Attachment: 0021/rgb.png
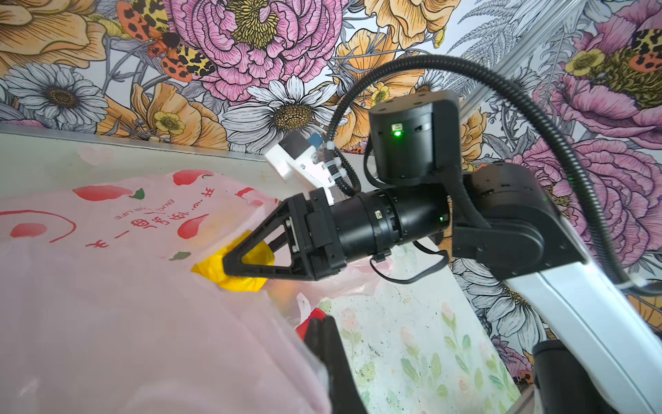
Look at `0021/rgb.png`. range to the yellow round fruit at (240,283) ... 20.5 cm
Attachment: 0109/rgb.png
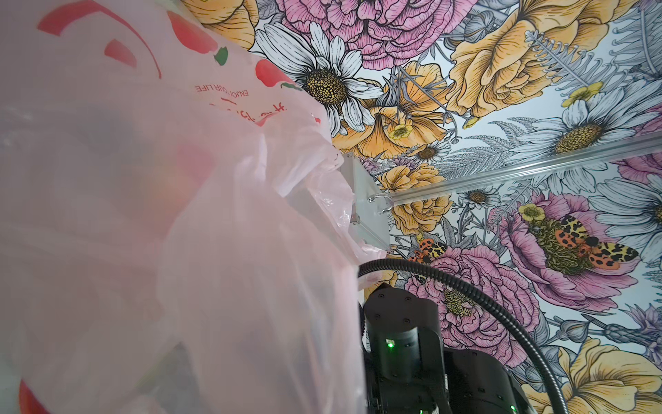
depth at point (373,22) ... 43.2 cm
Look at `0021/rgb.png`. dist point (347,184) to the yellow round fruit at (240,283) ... 14.0 cm
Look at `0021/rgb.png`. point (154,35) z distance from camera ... 40.4 cm
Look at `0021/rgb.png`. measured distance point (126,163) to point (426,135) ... 56.8 cm
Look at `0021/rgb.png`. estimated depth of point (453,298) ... 70.3 cm
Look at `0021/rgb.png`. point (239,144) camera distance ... 63.9 cm
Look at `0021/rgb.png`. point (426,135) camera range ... 18.7 cm
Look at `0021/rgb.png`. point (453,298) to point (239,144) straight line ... 75.7 cm
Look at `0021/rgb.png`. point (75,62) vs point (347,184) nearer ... Point (347,184)
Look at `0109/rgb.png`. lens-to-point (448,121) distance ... 63.1 cm
